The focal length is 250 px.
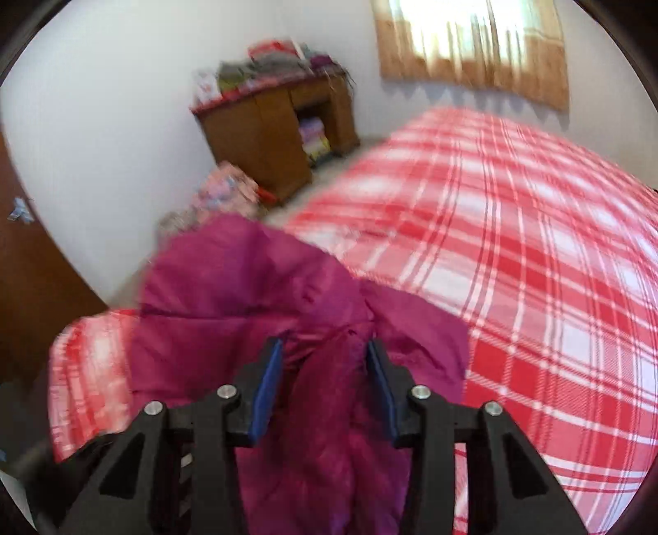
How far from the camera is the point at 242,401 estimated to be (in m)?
0.075

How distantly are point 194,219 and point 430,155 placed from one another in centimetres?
145.5

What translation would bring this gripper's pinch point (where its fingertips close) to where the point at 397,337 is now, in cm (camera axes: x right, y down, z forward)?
(4.0, -0.8, 0.1)

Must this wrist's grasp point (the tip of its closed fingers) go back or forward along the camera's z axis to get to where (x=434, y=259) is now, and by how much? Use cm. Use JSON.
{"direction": "forward", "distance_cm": 12.2}

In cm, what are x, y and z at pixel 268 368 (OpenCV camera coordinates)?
(-1.9, 3.2, 9.2)

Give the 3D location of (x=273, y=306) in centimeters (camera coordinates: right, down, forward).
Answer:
(-2.6, 1.3, 14.3)

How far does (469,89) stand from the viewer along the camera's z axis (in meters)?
1.206

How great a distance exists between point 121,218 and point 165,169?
432 millimetres

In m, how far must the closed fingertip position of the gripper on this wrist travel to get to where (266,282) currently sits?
0.053

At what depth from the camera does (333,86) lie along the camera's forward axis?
1.536 metres

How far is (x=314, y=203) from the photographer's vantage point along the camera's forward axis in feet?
1.242

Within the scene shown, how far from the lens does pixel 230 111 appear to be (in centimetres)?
118.8

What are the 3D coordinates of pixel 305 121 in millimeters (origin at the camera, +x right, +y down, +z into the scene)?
(-104, -1185, 1610)

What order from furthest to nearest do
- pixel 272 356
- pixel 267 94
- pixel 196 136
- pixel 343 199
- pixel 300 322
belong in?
1. pixel 196 136
2. pixel 267 94
3. pixel 343 199
4. pixel 300 322
5. pixel 272 356

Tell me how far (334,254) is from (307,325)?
16.2 cm

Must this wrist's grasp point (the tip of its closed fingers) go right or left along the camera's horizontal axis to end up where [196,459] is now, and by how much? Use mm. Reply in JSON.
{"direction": "left", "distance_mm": 33}

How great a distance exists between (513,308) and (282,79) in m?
1.654

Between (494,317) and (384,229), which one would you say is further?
(384,229)

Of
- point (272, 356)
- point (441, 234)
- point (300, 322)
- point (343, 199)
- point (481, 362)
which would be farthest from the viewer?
point (343, 199)

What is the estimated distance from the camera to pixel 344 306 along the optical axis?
0.137m

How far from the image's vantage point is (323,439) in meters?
0.092

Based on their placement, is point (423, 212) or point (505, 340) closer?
point (505, 340)

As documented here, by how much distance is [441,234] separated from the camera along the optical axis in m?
0.277

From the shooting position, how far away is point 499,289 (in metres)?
0.211

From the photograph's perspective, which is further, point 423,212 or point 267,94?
point 267,94

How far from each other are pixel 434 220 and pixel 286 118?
1.420 meters

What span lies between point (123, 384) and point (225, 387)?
0.780 ft
